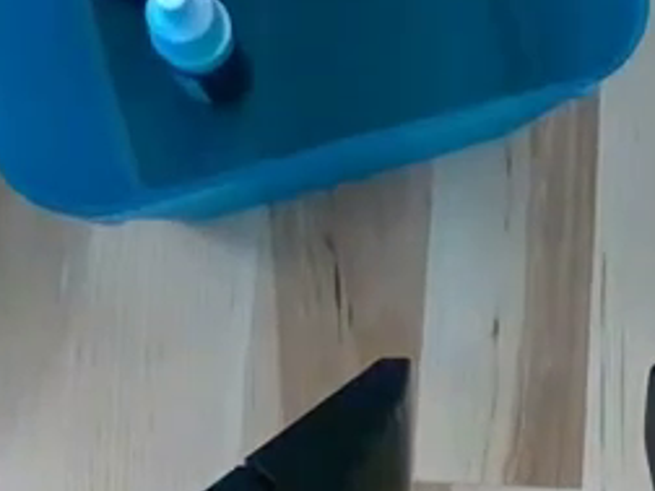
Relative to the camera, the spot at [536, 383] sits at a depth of 8.5 inches.
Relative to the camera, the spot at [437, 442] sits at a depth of 8.5 inches.
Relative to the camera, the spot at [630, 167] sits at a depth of 8.7 inches.
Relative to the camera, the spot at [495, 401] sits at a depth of 8.5 inches.
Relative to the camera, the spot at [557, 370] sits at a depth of 8.5 inches.
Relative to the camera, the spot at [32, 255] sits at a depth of 9.0 inches.
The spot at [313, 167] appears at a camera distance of 7.0 inches.
